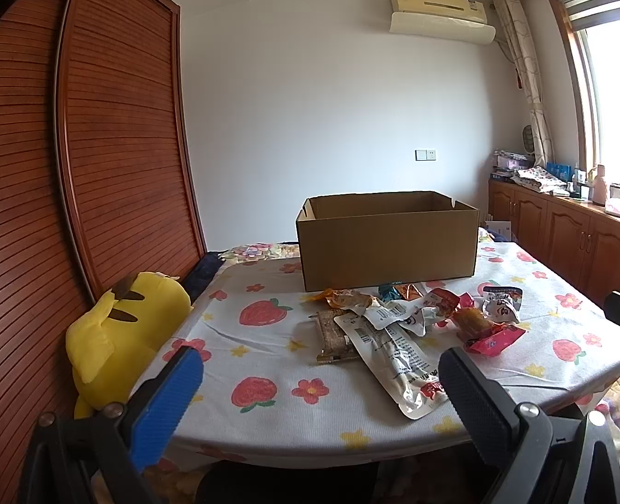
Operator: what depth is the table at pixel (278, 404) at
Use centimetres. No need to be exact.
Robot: 25 cm
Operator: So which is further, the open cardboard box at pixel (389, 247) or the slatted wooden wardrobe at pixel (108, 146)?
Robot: The slatted wooden wardrobe
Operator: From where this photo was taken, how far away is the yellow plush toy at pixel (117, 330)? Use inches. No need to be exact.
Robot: 20 in
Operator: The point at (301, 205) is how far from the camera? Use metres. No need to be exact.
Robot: 2.20 m
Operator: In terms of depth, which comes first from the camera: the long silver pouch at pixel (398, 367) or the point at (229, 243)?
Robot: The long silver pouch at pixel (398, 367)
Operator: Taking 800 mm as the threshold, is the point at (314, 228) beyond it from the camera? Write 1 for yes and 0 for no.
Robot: 0
